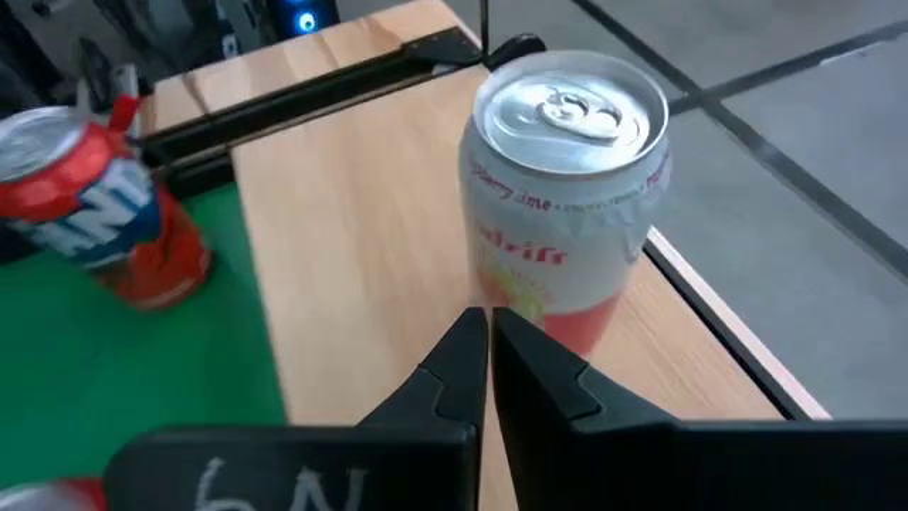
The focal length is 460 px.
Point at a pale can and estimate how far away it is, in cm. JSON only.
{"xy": [563, 199], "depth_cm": 12.5}
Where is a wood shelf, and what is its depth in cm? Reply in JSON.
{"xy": [355, 256], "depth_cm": 25.7}
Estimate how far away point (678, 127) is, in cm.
148.4
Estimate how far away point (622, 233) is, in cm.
13.6
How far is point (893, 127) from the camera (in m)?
1.393
